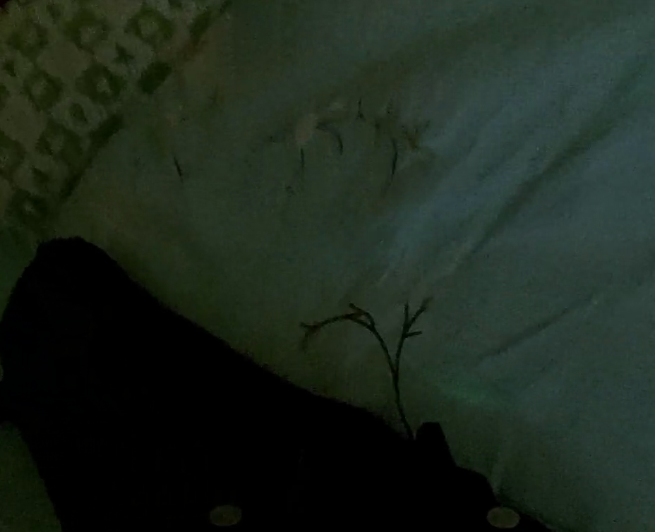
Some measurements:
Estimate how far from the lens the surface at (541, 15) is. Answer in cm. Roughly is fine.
approx. 16 cm
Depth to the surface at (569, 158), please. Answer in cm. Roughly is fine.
approx. 14 cm
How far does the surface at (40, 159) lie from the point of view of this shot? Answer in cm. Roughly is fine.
approx. 33 cm
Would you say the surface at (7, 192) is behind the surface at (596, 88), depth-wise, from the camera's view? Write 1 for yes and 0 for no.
1
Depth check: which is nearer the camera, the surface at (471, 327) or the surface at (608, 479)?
the surface at (608, 479)
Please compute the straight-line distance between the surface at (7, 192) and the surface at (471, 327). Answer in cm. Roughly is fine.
approx. 40 cm
